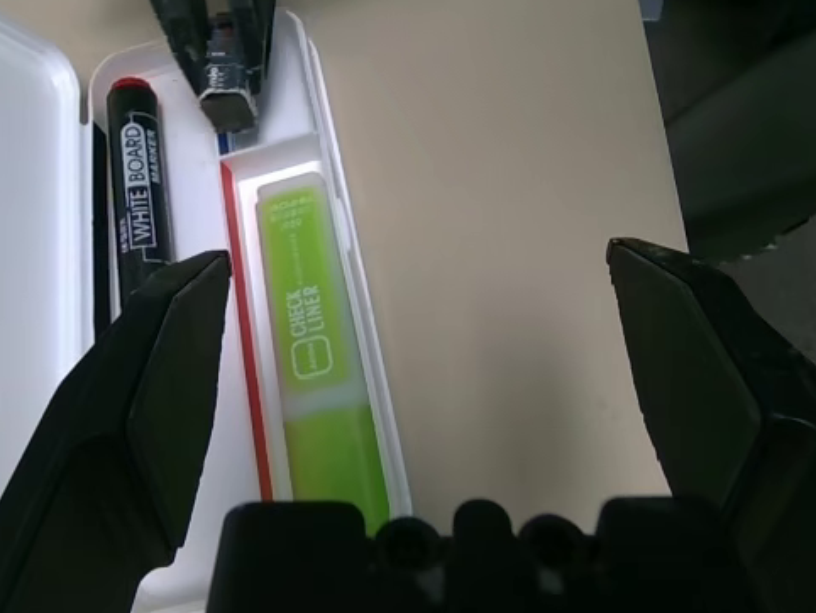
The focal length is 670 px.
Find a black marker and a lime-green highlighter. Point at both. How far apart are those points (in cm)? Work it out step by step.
Black marker: pixel (139, 198), depth: about 22.7 cm
Lime-green highlighter: pixel (336, 463), depth: about 18.8 cm
Gap across the image: about 10.4 cm
Depth gap = 22.7 - 18.8 = 3.9 cm
Distance = sqrt(gap across the image^2 + depth gap^2) = sqrt(10.4^2 + 3.9^2) = 11.1 cm
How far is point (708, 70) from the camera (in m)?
1.123
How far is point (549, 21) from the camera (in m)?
0.247
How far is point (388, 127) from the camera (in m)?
0.241
